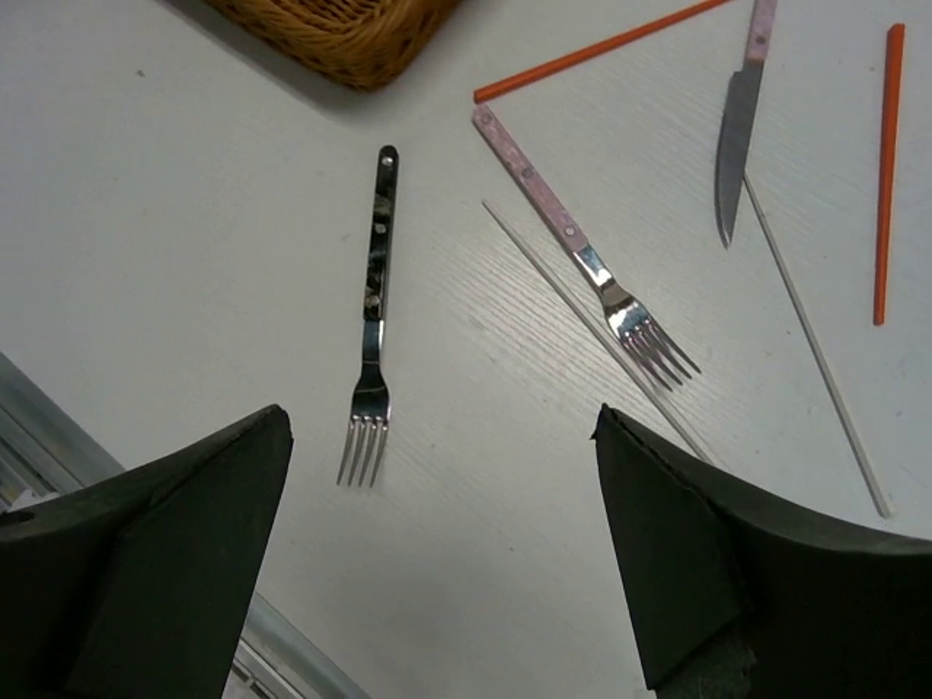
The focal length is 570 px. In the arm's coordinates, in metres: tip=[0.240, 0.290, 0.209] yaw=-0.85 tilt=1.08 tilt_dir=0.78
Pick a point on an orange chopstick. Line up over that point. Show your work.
Orange chopstick: at (500, 88)
Spot straight below the gripper: (490, 448)
Offset right in the image ~ 0.009 m
Offset up in the image ~ 0.229 m
Image right, in the arm's axes = (cos(yaw), sin(yaw)) = (cos(-0.85), sin(-0.85)) = (0.660, -0.751)
Image up, in the arm's axes = (-sin(yaw), cos(yaw)) = (0.751, 0.660)
Move = offset right * image right + offset up * image up = 0.009 * (0.660, -0.751) + 0.229 * (0.751, 0.660) = (0.178, 0.144) m
Target = tip + move = (0.240, 0.290) + (0.178, 0.144) = (0.418, 0.434) m
Distance to move = sqrt(0.178**2 + 0.144**2) = 0.229 m
Lined up before moving (within 0.02 m)? 0.229 >= 0.02, so no
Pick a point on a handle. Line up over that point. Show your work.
Handle: at (558, 219)
Spot straight below the gripper: (490, 448)
Offset right in the image ~ 0.043 m
Offset up in the image ~ 0.137 m
Image right, in the arm's axes = (cos(yaw), sin(yaw)) = (cos(-0.85), sin(-0.85)) = (0.660, -0.751)
Image up, in the arm's axes = (-sin(yaw), cos(yaw)) = (0.751, 0.660)
Move = offset right * image right + offset up * image up = 0.043 * (0.660, -0.751) + 0.137 * (0.751, 0.660) = (0.131, 0.058) m
Target = tip + move = (0.240, 0.290) + (0.131, 0.058) = (0.371, 0.348) m
Distance to move = sqrt(0.131**2 + 0.058**2) = 0.143 m
Lined up before moving (within 0.02 m)? 0.143 >= 0.02, so no
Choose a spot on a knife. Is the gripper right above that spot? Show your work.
Knife: at (746, 80)
Spot straight below the gripper: (490, 448)
Offset right in the image ~ 0.162 m
Offset up in the image ~ 0.227 m
Image right, in the arm's axes = (cos(yaw), sin(yaw)) = (cos(-0.85), sin(-0.85)) = (0.660, -0.751)
Image up, in the arm's axes = (-sin(yaw), cos(yaw)) = (0.751, 0.660)
Move = offset right * image right + offset up * image up = 0.162 * (0.660, -0.751) + 0.227 * (0.751, 0.660) = (0.277, 0.028) m
Target = tip + move = (0.240, 0.290) + (0.277, 0.028) = (0.517, 0.318) m
Distance to move = sqrt(0.277**2 + 0.028**2) = 0.278 m
Lined up (within 0.02 m)? 0.278 >= 0.02, so no
